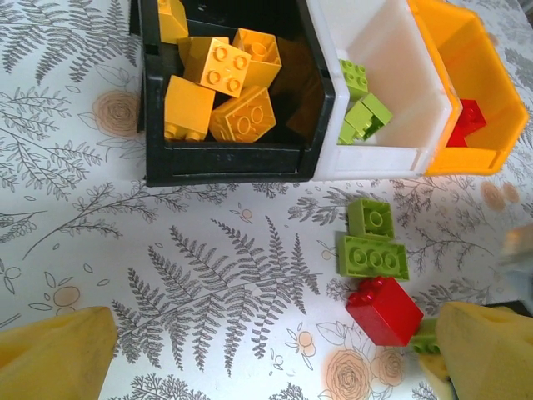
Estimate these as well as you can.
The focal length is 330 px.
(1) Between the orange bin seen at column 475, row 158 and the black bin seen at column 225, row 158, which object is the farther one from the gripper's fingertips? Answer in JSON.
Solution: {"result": "orange bin"}
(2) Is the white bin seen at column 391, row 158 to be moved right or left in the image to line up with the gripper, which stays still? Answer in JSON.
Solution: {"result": "left"}
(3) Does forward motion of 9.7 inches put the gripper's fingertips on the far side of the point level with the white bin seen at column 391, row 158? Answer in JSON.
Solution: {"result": true}
